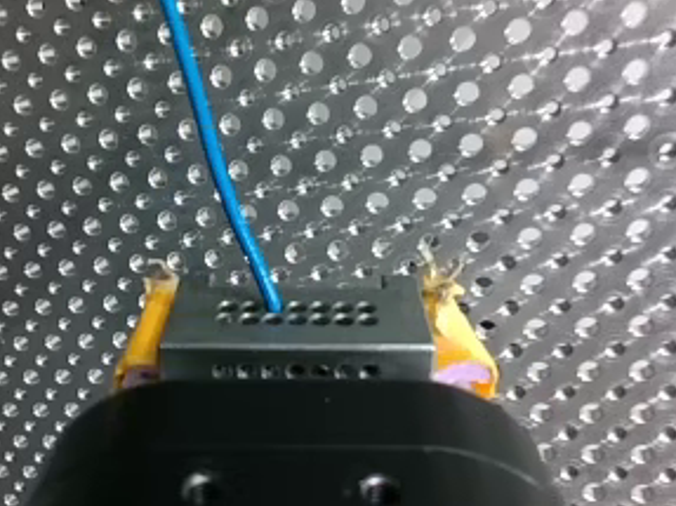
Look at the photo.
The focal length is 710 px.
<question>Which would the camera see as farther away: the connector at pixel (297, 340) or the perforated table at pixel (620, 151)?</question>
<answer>It's the perforated table.</answer>
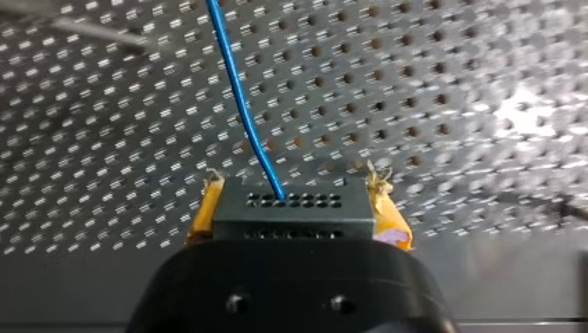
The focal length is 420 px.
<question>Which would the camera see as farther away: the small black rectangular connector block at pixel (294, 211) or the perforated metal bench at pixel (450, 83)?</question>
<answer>It's the perforated metal bench.</answer>
